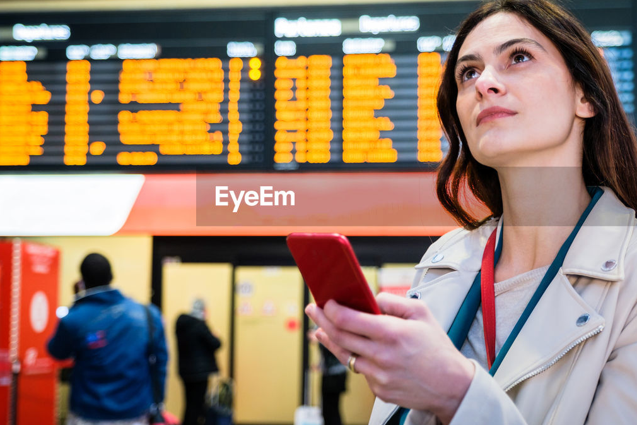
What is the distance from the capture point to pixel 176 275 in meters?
9.74

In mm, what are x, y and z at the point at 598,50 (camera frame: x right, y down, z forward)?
(514, -298, 1252)

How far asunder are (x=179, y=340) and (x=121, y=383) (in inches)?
133

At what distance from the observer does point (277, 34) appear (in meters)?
3.72

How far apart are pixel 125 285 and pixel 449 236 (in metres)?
8.58

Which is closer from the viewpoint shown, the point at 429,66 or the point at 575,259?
the point at 575,259

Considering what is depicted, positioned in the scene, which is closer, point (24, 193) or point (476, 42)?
point (476, 42)

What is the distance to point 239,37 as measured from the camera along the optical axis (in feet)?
12.2

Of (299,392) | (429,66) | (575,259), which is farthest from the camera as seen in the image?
(299,392)

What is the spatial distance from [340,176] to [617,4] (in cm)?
209

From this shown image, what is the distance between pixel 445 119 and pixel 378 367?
0.80 m

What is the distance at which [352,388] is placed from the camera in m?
9.14

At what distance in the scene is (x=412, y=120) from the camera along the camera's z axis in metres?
3.54

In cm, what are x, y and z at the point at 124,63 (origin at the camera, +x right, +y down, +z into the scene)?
(-106, -82, 374)

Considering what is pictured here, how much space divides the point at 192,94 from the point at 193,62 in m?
0.18

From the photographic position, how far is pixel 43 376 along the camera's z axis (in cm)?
671

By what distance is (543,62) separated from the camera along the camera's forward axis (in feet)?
3.93

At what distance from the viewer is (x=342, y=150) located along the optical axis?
357 centimetres

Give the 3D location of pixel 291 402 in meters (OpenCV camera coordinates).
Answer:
(-0.38, 2.64, 9.61)

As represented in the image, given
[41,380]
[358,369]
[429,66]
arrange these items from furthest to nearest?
[41,380] > [429,66] > [358,369]

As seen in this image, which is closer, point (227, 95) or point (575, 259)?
point (575, 259)

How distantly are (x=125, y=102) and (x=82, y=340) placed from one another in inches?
54.3

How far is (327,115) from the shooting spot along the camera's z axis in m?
3.61
